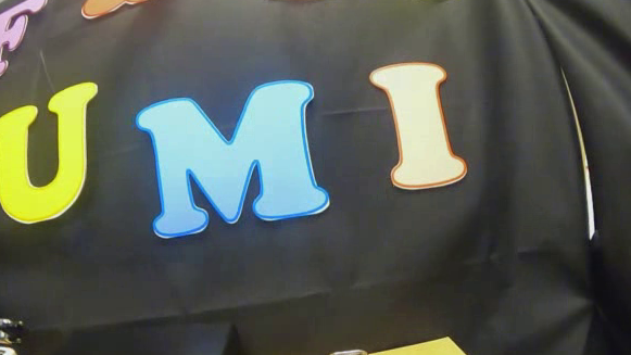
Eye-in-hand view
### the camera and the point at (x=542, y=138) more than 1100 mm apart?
No.

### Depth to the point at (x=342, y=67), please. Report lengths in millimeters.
718 mm.

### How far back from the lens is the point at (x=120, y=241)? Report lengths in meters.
0.631 m.

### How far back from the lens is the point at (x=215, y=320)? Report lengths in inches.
25.2 in.

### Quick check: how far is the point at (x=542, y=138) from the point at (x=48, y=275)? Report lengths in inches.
47.4 in.

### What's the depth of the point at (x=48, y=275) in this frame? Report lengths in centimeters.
59.7 cm.

